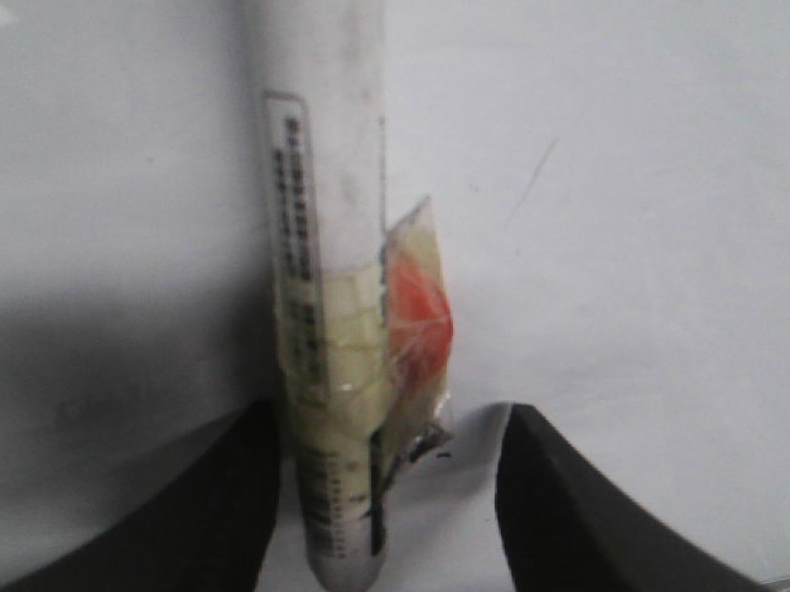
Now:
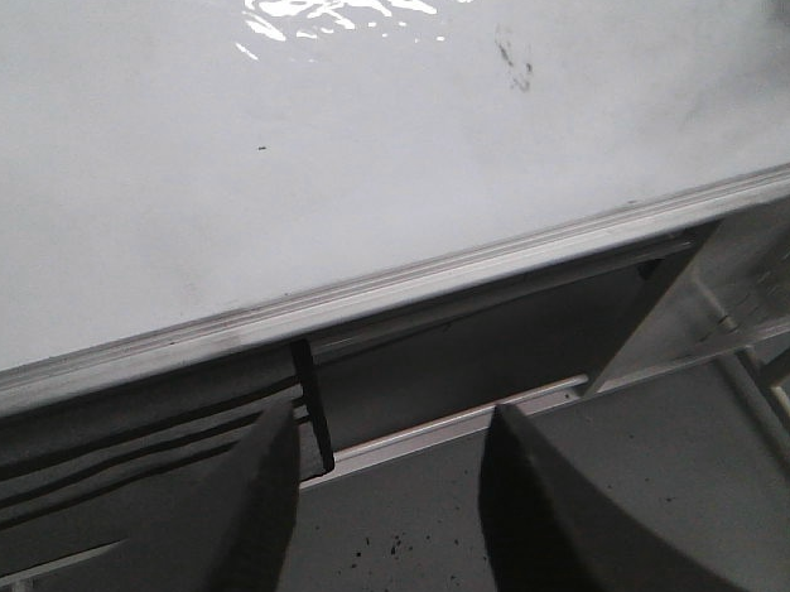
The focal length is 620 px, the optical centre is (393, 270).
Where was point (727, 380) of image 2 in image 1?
out of view
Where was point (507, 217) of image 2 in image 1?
out of view
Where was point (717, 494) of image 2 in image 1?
out of view
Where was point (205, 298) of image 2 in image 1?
out of view
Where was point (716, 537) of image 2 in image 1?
out of view
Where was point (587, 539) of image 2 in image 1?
on the gripper
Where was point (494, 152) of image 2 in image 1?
out of view
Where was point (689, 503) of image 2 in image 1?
out of view
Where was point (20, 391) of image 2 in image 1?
out of view
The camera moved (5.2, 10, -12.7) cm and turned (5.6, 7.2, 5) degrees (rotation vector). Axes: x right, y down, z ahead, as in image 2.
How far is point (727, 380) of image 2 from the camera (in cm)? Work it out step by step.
Same point in image 1: out of view, so can't triangulate
Depth ≈ 120.7 cm
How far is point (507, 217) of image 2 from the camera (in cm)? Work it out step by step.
Same point in image 1: out of view, so can't triangulate
Depth ≈ 29.7 cm
